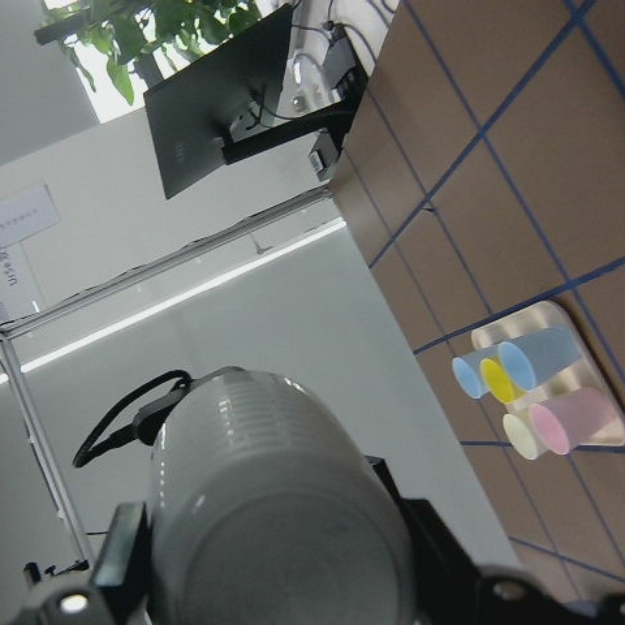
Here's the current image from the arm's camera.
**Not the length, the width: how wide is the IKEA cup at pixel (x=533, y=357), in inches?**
That'd be about 2.5 inches.

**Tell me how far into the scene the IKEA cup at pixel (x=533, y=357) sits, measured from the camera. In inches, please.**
31.7 inches from the camera.

